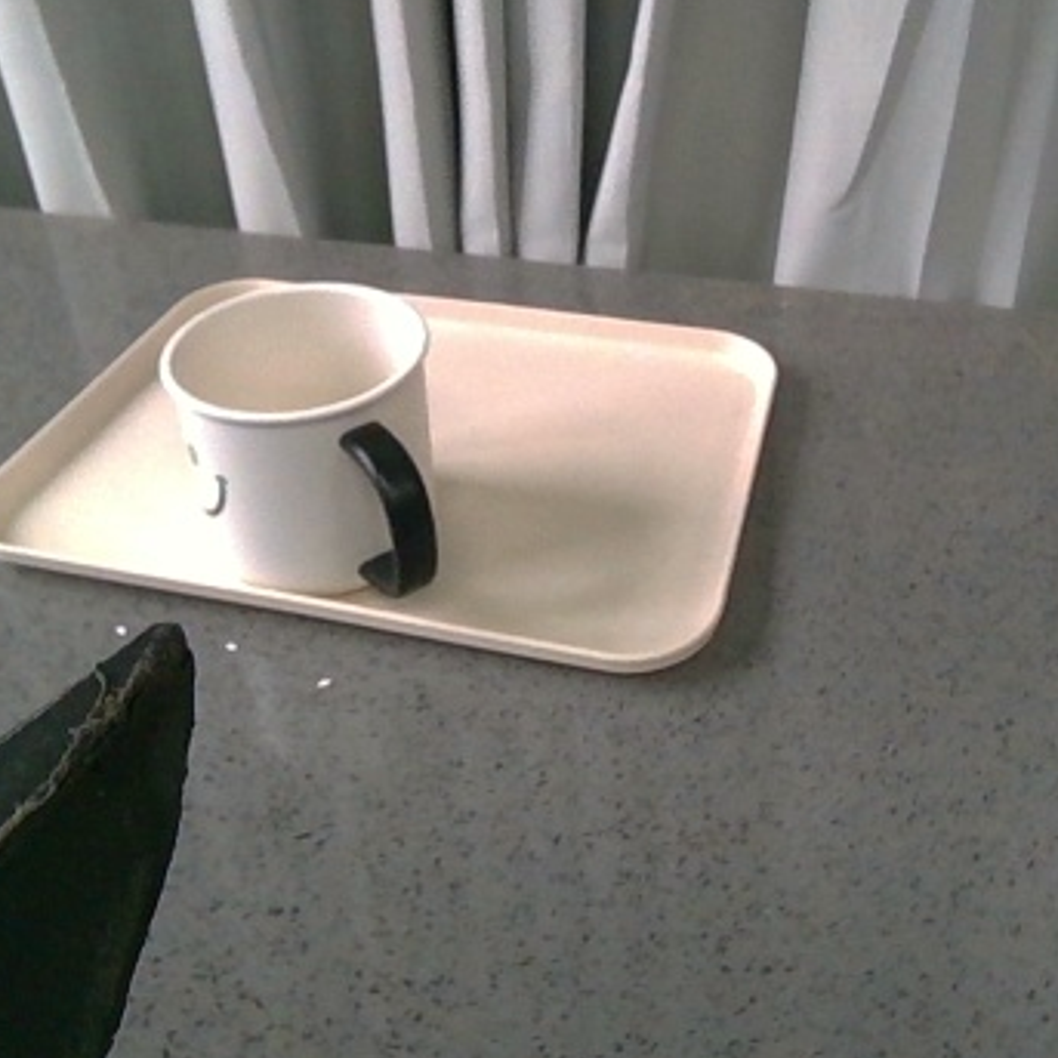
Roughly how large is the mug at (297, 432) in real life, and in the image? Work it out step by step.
Real span ≈ 11.8 cm
Edge pixels: (291, 288), (305, 590)
Span in the image = √((305 - 291)² + (590 - 288)²) = 302 px
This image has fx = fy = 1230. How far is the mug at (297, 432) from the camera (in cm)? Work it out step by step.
Depth = focal length × real span / span in the image = 1230 × 11.8 / 302 = 48.1 cm
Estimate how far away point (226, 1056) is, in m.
0.315
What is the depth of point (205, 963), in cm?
33.6
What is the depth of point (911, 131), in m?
0.591
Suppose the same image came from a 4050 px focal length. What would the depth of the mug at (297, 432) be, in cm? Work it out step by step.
Depth = focal length × real span / span in the image = 4050 × 11.8 / 302 = 158.2 cm
